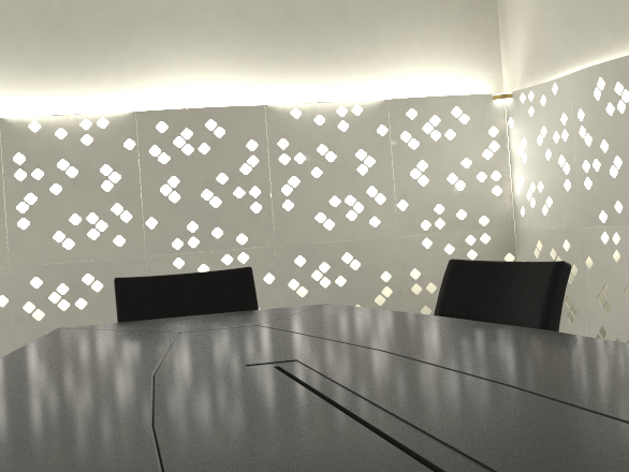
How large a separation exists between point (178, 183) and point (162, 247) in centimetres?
29

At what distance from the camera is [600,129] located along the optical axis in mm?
3899

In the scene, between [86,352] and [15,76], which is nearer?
[86,352]

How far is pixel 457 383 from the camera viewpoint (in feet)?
4.48

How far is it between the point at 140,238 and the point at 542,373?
303 cm

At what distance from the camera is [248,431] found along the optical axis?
1140 mm

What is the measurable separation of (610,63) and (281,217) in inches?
61.0

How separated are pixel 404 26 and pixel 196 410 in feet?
12.1

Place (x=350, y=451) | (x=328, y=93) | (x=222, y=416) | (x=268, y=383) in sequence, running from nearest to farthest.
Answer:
(x=350, y=451) → (x=222, y=416) → (x=268, y=383) → (x=328, y=93)

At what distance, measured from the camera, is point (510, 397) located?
125cm

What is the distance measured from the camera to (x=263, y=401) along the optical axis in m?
1.31

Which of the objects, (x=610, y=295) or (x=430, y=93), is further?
(x=430, y=93)

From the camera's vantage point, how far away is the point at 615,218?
390cm

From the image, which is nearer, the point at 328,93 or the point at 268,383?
the point at 268,383

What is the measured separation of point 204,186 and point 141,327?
6.69 ft

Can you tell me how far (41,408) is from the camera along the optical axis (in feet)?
4.46

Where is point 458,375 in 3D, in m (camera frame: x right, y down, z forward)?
(0.21, 0.20, 1.42)

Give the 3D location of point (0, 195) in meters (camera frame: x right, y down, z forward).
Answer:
(-1.37, -0.17, 4.05)

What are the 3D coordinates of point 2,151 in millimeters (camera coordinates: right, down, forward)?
(-1359, -366, 4056)

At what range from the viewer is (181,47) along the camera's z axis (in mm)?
4397

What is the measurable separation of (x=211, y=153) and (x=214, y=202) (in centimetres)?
26

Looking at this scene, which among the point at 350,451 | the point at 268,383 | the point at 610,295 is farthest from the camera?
the point at 610,295

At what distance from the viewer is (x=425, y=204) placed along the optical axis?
4580mm
